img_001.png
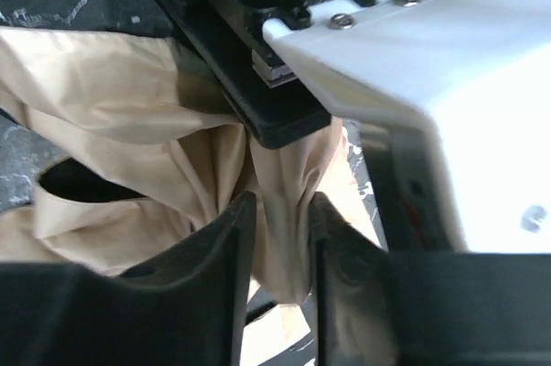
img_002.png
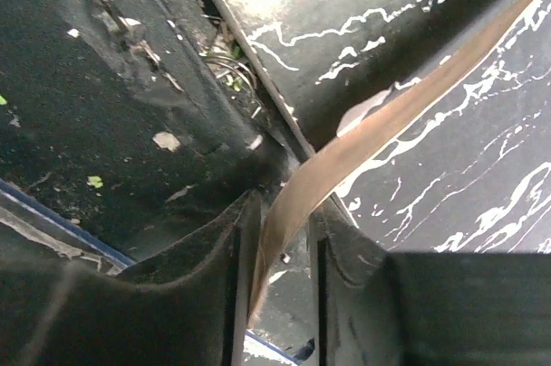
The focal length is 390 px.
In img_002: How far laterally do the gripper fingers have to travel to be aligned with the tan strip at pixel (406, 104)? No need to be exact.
Right 5 cm.
